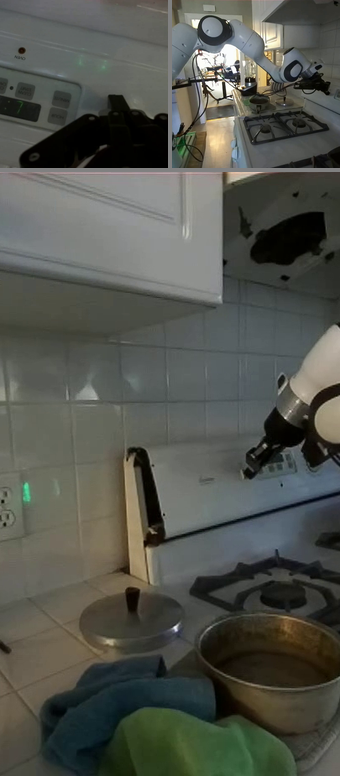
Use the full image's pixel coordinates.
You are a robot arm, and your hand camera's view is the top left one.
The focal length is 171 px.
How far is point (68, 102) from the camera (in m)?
0.18
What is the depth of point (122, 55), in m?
0.19
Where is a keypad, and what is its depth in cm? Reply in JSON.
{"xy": [11, 80], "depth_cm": 18.3}
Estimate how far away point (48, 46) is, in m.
0.19
